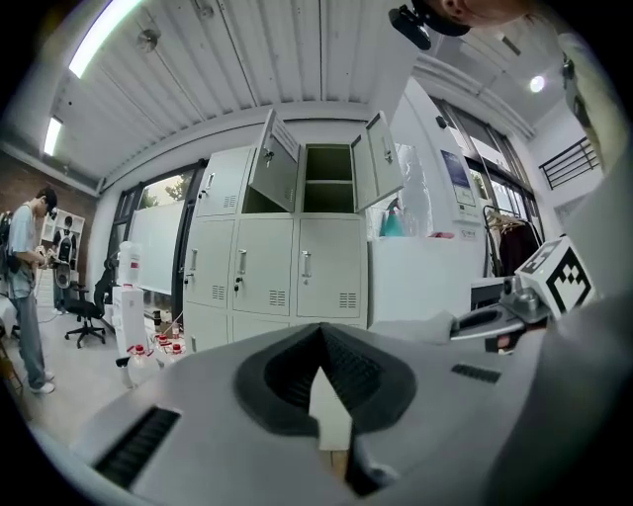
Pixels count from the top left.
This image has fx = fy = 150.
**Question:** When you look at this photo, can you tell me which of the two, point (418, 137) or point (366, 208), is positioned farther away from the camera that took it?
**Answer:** Point (418, 137)

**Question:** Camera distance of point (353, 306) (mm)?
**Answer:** 588 mm

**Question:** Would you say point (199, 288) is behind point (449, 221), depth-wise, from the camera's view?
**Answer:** No

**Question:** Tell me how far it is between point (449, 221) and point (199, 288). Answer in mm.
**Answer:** 1921 mm

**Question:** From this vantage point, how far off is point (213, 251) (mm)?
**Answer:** 644 mm

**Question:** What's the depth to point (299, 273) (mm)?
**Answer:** 617 mm

